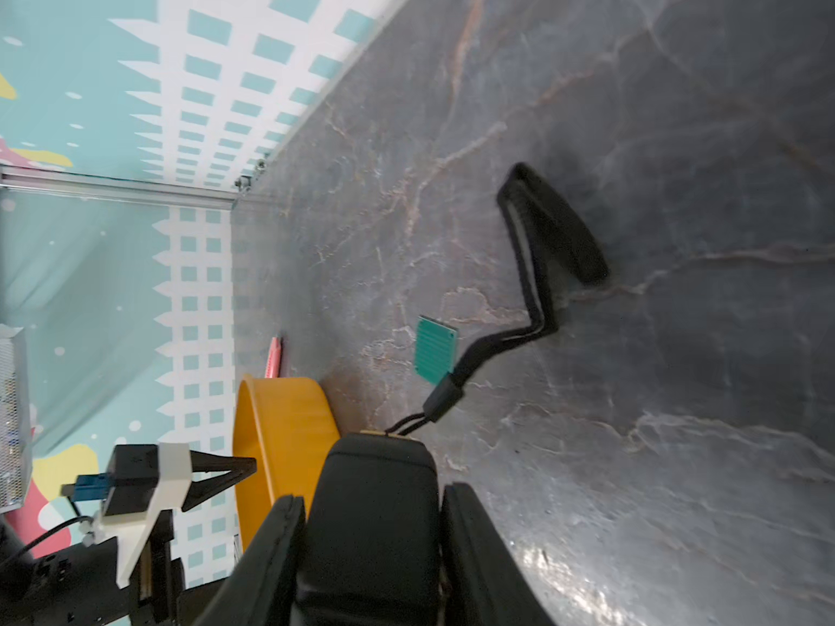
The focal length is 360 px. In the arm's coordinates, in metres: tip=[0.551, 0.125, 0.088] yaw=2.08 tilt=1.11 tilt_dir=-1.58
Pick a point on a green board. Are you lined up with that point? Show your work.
Green board: at (437, 337)
Going straight down, the gripper lands at: (553, 464)
Offset right in the picture ~ -0.064 m
Offset up in the picture ~ 0.040 m
Picture right, in the arm's axes = (cos(yaw), sin(yaw)) = (cos(2.08), sin(2.08)) = (-0.487, 0.873)
Picture up, in the arm's axes = (-sin(yaw), cos(yaw)) = (-0.873, -0.487)
Move = offset right * picture right + offset up * picture up = -0.064 * (-0.487, 0.873) + 0.040 * (-0.873, -0.487) = (-0.004, -0.075) m
New position = tip + move = (0.551, 0.125) + (-0.004, -0.075) = (0.547, 0.050) m
Distance to move = sqrt((-0.004)**2 + (-0.075)**2) = 0.075 m
Lined up (within 0.02 m)? 0.075 >= 0.02, so no
